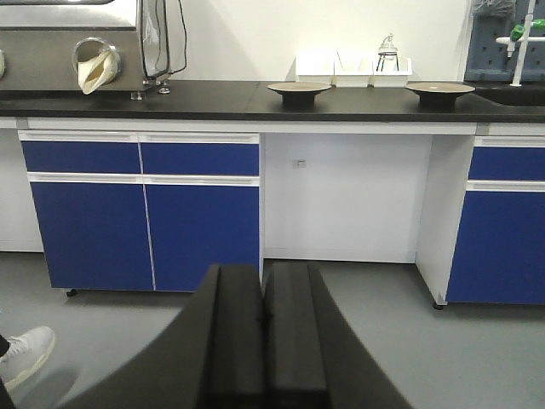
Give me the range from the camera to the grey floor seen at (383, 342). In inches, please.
Around 56.4 in.
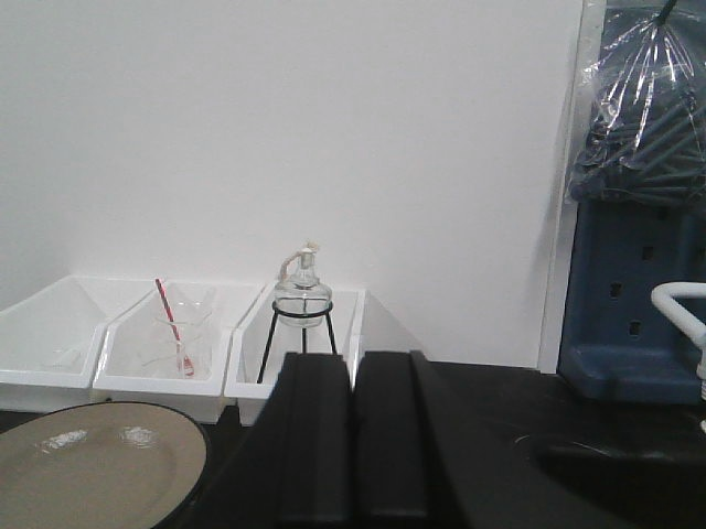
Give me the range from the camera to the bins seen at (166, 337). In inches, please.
Around 30.3 in.
